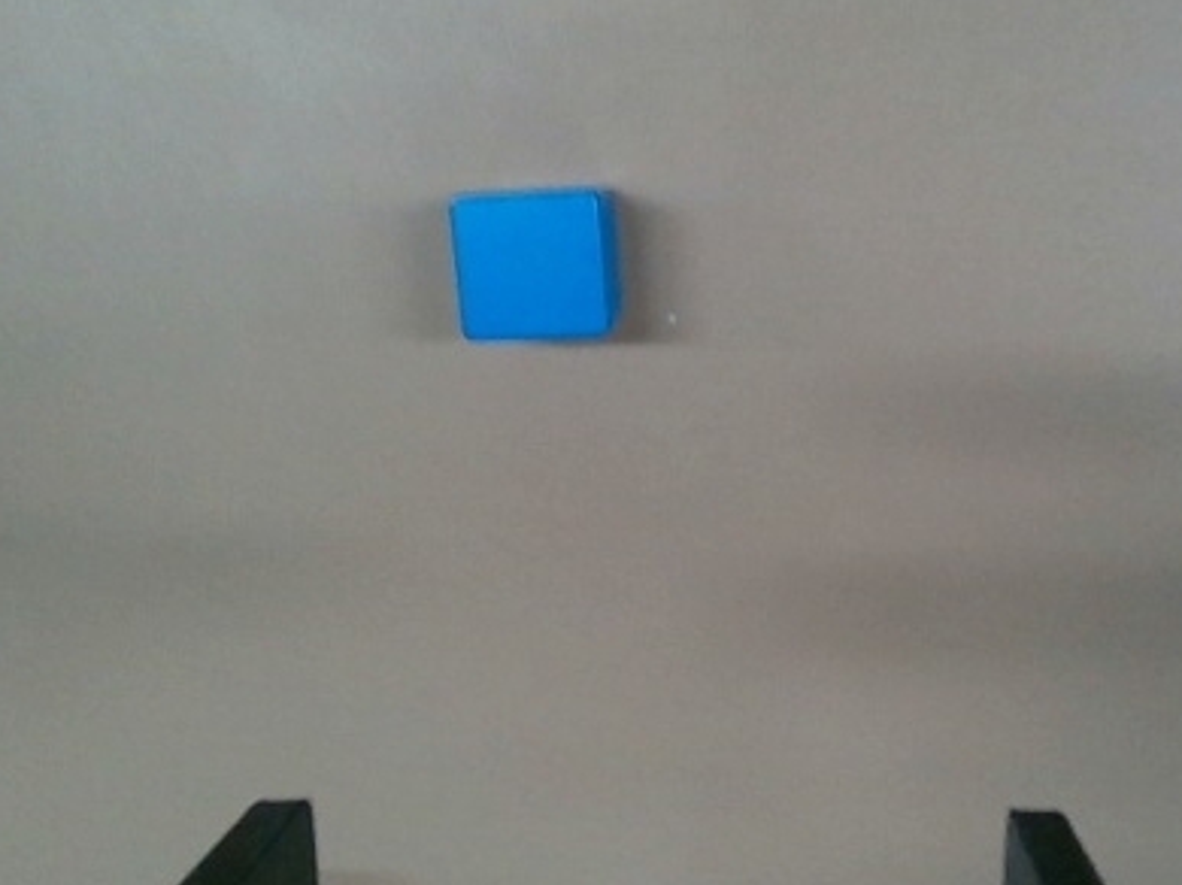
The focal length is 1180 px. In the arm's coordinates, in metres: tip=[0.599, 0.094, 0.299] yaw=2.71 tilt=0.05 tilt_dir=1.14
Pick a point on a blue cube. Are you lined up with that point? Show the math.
Blue cube: at (537, 262)
Spot straight below the gripper: (714, 437)
Gap right in the picture ≈ -0.058 m
Gap up in the picture ≈ 0.070 m
Picture right, in the arm's axes = (cos(yaw), sin(yaw)) = (cos(2.71), sin(2.71)) = (-0.908, 0.418)
Picture up, in the arm's axes = (-sin(yaw), cos(yaw)) = (-0.418, -0.908)
Move = gap right × picture right + gap up × picture up = -0.058 × (-0.908, 0.418) + 0.070 × (-0.418, -0.908) = (0.023, -0.088) m
New position = tip + move = (0.599, 0.094) + (0.023, -0.088) = (0.622, 0.006) m
Length of the move = √(0.023² + (-0.088)²) = 0.091 m
Lined up (within 0.02 m)? 0.091 ≥ 0.02, so no
